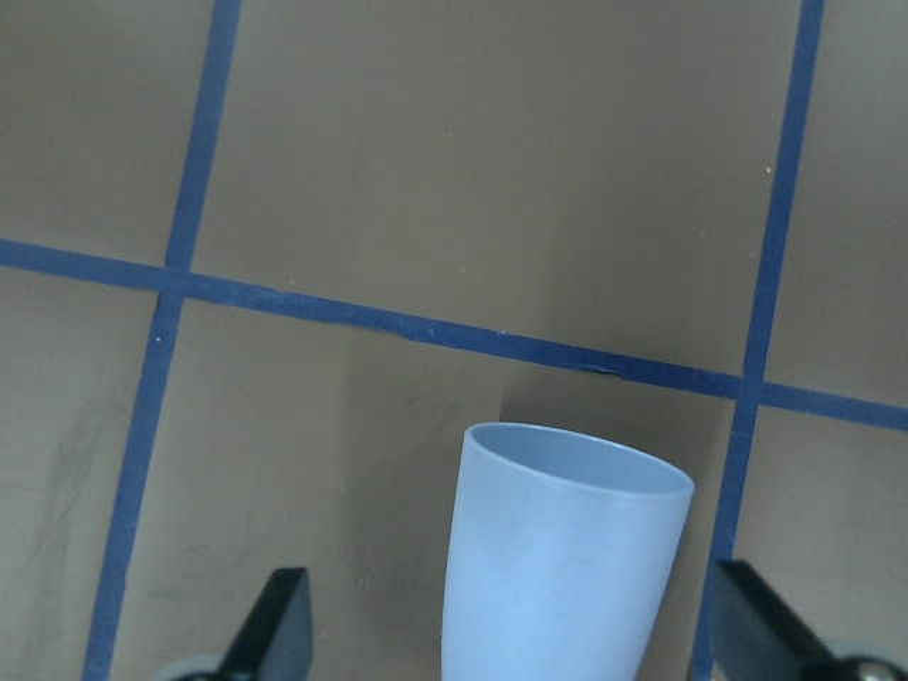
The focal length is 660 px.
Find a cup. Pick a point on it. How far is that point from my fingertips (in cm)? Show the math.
Where the fingertips would meet: at (505, 580), depth ~ 16.0 cm
Cup: at (569, 524), depth ~ 19.6 cm
Ahead = object depth - fingertip depth = 19.6 - 16.0 = 3.6 cm
Right of the fingertips ~ 2.2 cm
Down from the fingertips ~ -0.4 cm
Straight-line distance = sqrt(ahead**2 + right**2 + down**2) = sqrt(3.6**2 + 2.2**2 + (-0.4)**2) = 4.2 cm
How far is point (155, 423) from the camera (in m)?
0.25
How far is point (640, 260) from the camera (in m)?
0.27
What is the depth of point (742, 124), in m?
0.28
